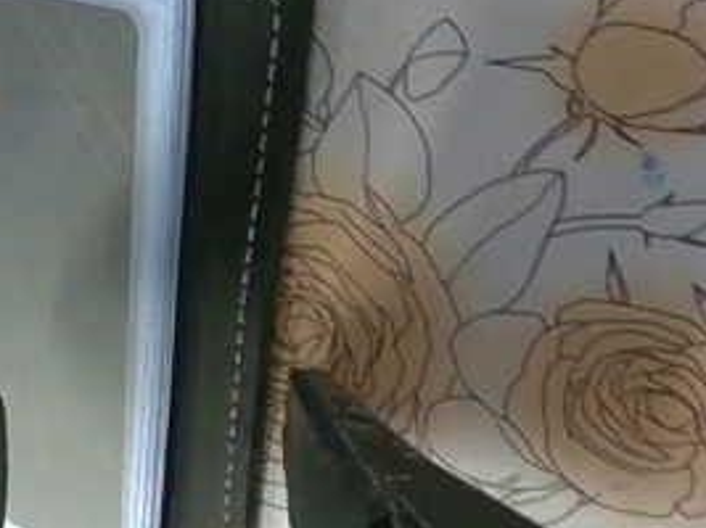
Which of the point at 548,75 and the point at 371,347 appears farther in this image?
the point at 371,347

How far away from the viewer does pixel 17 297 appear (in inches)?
6.39

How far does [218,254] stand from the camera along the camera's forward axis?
0.148 metres

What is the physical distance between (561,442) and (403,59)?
48mm

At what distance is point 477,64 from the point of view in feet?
0.421

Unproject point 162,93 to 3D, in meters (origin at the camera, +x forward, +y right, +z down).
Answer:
(0.141, -0.024, -0.021)

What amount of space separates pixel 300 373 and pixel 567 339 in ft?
0.101

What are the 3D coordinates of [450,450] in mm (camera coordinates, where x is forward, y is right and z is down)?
(146, 11, 23)

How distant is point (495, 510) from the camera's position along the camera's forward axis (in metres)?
0.099

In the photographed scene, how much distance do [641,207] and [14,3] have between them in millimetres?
82

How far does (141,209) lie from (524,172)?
0.163 feet

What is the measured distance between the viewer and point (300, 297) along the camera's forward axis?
14.9 cm

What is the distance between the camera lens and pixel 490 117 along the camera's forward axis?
12.9cm

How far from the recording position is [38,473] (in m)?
0.172

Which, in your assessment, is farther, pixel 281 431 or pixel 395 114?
pixel 281 431

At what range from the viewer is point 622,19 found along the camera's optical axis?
0.120 metres

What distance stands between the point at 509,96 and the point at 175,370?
60 mm

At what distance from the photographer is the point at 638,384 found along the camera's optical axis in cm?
13.2

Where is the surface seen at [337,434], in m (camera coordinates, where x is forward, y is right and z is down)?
(0.117, -0.002, 0.017)

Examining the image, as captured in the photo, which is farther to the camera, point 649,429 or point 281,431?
point 281,431

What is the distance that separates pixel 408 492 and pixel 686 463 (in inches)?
1.78
